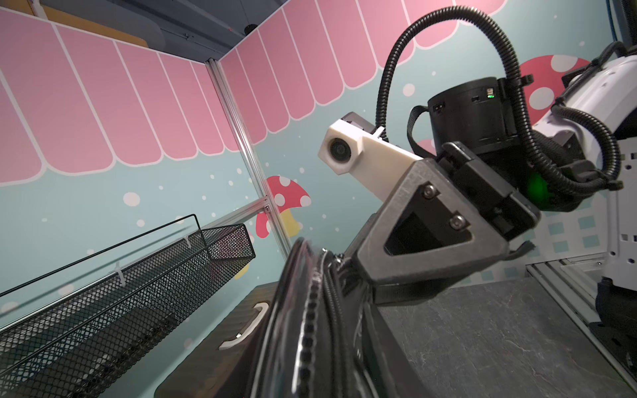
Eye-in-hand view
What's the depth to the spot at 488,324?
I'd say 51.3 centimetres.
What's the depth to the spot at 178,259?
I'd say 51.0 centimetres.
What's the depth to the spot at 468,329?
I'd say 52.1 centimetres.
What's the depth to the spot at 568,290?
I'd say 50.6 centimetres.
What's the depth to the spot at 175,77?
I'd say 69.2 centimetres.
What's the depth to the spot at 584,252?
I'd say 57.4 centimetres.
